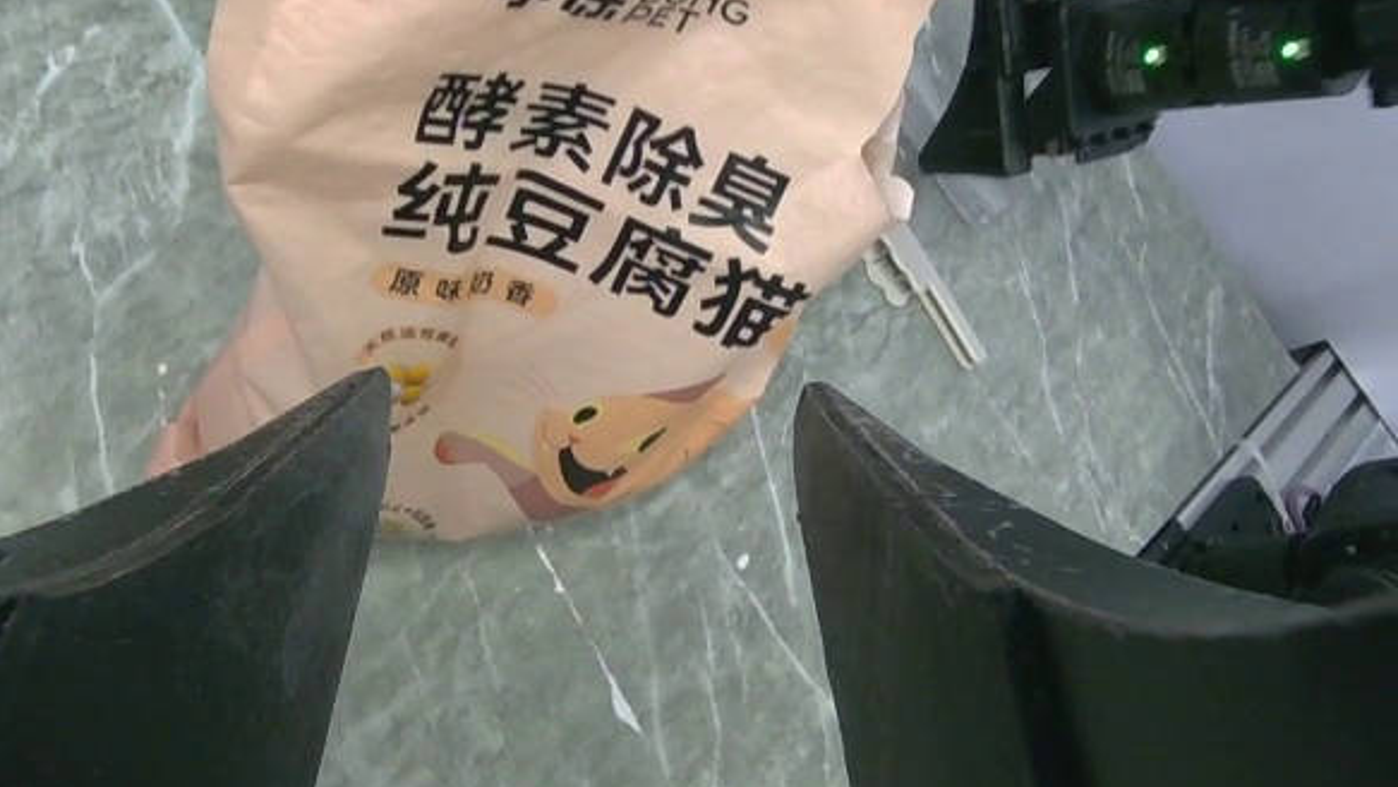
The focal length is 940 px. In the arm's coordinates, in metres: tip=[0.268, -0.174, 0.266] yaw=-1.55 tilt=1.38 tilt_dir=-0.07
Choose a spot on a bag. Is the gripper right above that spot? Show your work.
Bag: at (574, 3)
Where the gripper would land: (327, 609)
Gap right in the image ≈ 0.000 m
Gap up in the image ≈ 0.099 m
Image right, in the arm's axes = (cos(yaw), sin(yaw)) = (cos(-1.55), sin(-1.55)) = (0.021, -1.000)
Image up, in the arm's axes = (-sin(yaw), cos(yaw)) = (1.000, 0.021)
Move = gap right · image right + gap up · image up = 0.000 · (0.021, -1.000) + 0.099 · (1.000, 0.021) = (0.099, 0.002) m
Goal = tip + move = (0.268, -0.174) + (0.099, 0.002) = (0.367, -0.172) m
Distance to move = √(0.099² + 0.002²) = 0.099 m
Lined up (within 0.02 m)? 0.099 ≥ 0.02, so no
